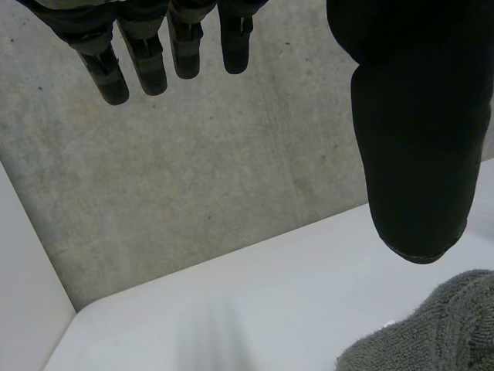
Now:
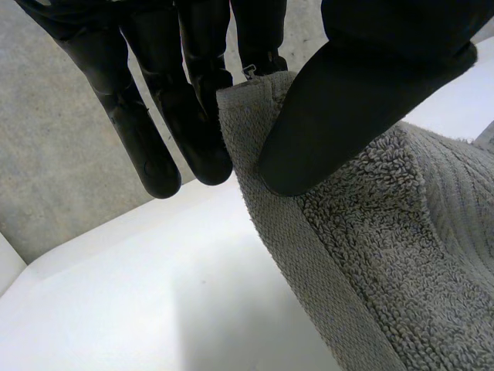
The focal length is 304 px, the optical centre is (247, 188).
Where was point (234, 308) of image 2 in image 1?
out of view
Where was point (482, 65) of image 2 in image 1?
[490, 194]
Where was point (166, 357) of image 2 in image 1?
out of view
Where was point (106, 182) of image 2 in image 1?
[151, 249]
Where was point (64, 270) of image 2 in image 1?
[111, 331]
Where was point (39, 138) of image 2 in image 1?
[105, 209]
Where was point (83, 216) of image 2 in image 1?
[127, 275]
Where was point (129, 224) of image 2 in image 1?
[166, 293]
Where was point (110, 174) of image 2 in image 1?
[155, 243]
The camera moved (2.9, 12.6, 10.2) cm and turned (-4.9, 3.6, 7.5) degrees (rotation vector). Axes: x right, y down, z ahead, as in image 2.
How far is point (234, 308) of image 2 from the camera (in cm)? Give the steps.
In image 1: out of view, so can't triangulate
Estimated depth ≈ 24.3 cm
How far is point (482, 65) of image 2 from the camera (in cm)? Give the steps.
In image 1: (490, 194)
Lens distortion: small
With the camera's turn undone = (490, 194) rotated by (4.9, -3.6, -7.5) degrees = (459, 139)
Parallax in y = 139 - 65 = 74 px
Pixels from centre = 139 - 188 = -49 px
Depth = (focal length × move down - pixels from centre × move ahead) / parallax = (304 × 12.6 - (-49) × 10.2) / 74 = (3830.4 - (-499.8)) / 74 = 4330.2 / 74 = 58.5 cm
